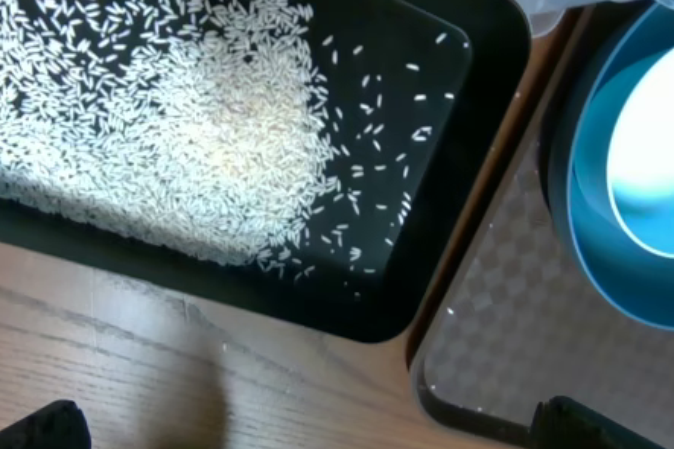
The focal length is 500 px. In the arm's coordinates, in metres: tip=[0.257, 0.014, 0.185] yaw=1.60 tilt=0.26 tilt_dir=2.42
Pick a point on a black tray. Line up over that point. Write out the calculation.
Black tray: at (320, 303)
Going straight down, the gripper lands at: (245, 221)
Gap right in the picture ≈ 0.044 m
Gap up in the picture ≈ -0.051 m
Picture right, in the arm's axes = (cos(yaw), sin(yaw)) = (cos(1.60), sin(1.60)) = (-0.029, 1.000)
Picture up, in the arm's axes = (-sin(yaw), cos(yaw)) = (-1.000, -0.029)
Move = gap right × picture right + gap up × picture up = 0.044 × (-0.029, 1.000) + (-0.051) × (-1.000, -0.029) = (0.050, 0.045) m
Goal = tip + move = (0.257, 0.014) + (0.050, 0.045) = (0.307, 0.059) m
Distance to move = √(0.050² + 0.045²) = 0.067 m
Lined up before the move (within 0.02 m)? 0.067 ≥ 0.02, so no
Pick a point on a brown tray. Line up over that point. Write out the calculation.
Brown tray: at (528, 341)
Going straight down, the gripper lands at: (245, 221)
Gap right in the picture ≈ 0.190 m
Gap up in the picture ≈ -0.089 m
Picture right, in the arm's axes = (cos(yaw), sin(yaw)) = (cos(1.60), sin(1.60)) = (-0.029, 1.000)
Picture up, in the arm's axes = (-sin(yaw), cos(yaw)) = (-1.000, -0.029)
Move = gap right × picture right + gap up × picture up = 0.190 × (-0.029, 1.000) + (-0.089) × (-1.000, -0.029) = (0.083, 0.193) m
Goal = tip + move = (0.257, 0.014) + (0.083, 0.193) = (0.340, 0.207) m
Distance to move = √(0.083² + 0.193²) = 0.210 m
Lined up before the move (within 0.02 m)? 0.210 ≥ 0.02, so no
